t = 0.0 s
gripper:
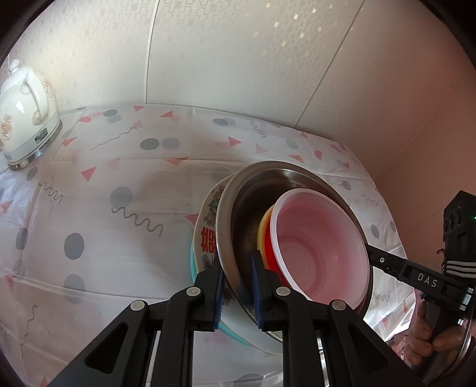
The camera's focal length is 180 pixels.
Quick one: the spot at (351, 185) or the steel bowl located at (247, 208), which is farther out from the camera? spot at (351, 185)
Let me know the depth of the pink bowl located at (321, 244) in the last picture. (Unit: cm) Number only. 18
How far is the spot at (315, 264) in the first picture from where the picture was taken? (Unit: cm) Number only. 17
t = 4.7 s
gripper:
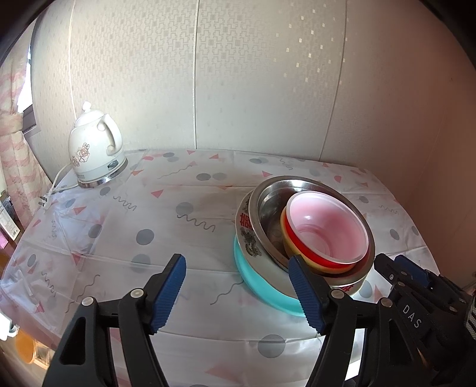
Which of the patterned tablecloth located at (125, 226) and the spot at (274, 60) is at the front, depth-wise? patterned tablecloth located at (125, 226)
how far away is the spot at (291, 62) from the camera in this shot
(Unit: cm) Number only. 34
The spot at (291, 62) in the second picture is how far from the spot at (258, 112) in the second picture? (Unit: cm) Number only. 17
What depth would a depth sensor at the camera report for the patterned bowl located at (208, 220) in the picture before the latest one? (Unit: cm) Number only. 14
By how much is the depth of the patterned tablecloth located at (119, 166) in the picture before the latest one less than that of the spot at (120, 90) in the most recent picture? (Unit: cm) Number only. 13
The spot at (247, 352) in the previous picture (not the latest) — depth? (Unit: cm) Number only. 14
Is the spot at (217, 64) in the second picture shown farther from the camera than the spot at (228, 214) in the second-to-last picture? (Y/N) Y
